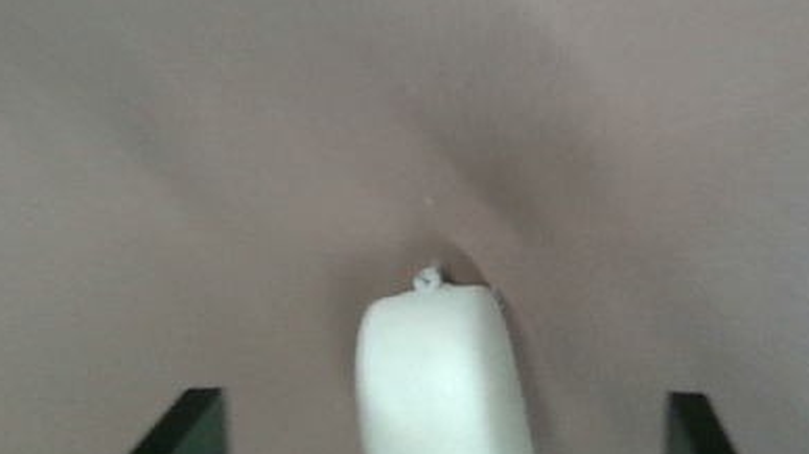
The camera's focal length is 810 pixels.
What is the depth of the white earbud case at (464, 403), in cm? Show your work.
Physical size ~ 4.3 cm
Edge pixels: (359, 422), (522, 394)
Size in pixels = sqrt((522 - 359)**2 + (422 - 394)**2) = 165 px
Distance = focal length * physical size / size in pixels = 810 * 4.3 / 165 = 21.1 cm
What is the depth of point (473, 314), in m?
0.213
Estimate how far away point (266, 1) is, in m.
0.222
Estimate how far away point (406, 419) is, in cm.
19.7
